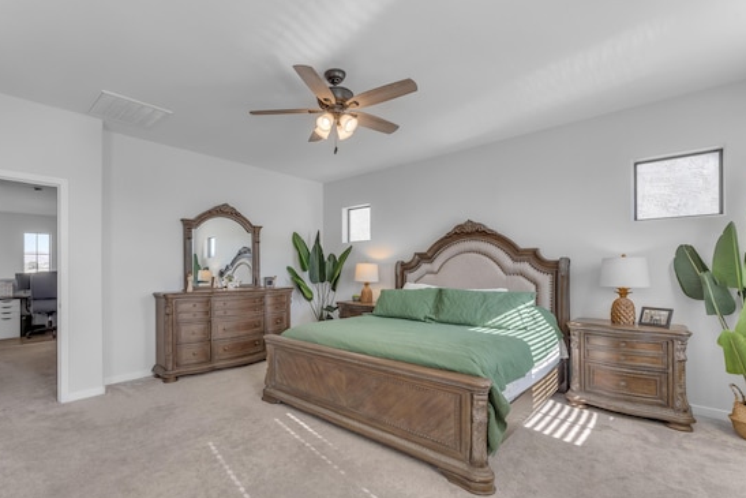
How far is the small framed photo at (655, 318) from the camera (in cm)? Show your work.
Opposite edges: (639, 315), (672, 318)
Real span ≈ 28.9 cm
Span in pixels = √((672 - 639)² + (318 - 315)²) = 33 px
Focal length ≈ 370 px
Depth = focal length · real span / span in pixels = 370 · 28.9 / 33 = 324.0 cm
